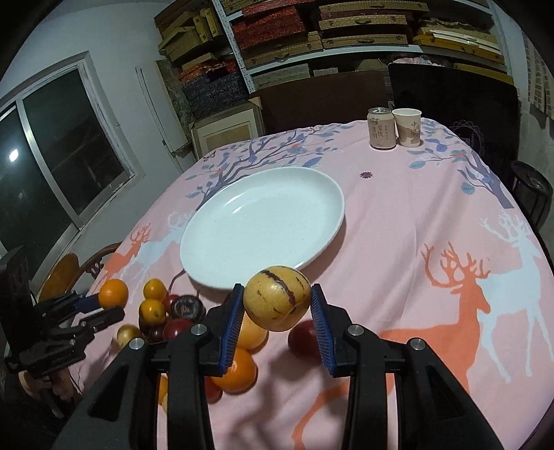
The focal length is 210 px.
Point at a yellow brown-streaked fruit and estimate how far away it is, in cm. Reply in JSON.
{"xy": [277, 298], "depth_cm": 10.3}
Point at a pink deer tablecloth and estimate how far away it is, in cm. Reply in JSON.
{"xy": [432, 221], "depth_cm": 22.4}
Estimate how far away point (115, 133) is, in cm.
101.9
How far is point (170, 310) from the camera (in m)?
0.234
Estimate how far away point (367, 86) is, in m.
0.963
